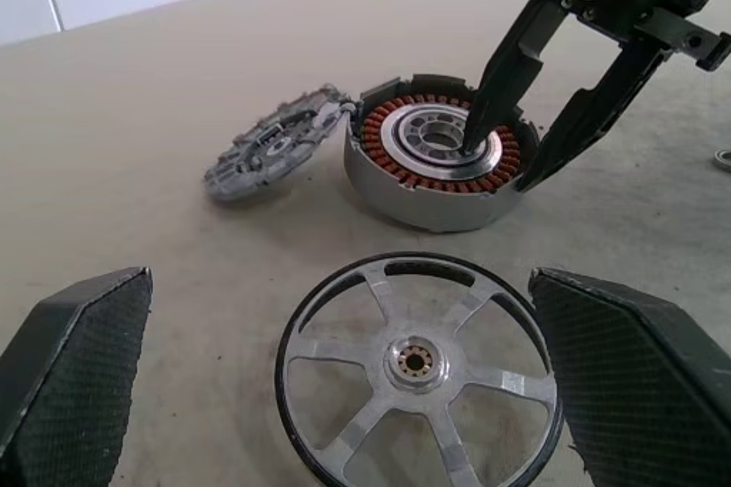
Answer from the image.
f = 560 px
### What's the overall length of the lid at (279, 152) in m? Return JSON.
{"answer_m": 0.086}

### Which of the housing at (434, 167) and the rotor at (419, 386) is the camera farther from? Return JSON.
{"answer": "housing"}

### Tell me how far it is between the lid at (279, 152) and the rotor at (419, 386). Measure in m. Return JSON.
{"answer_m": 0.145}

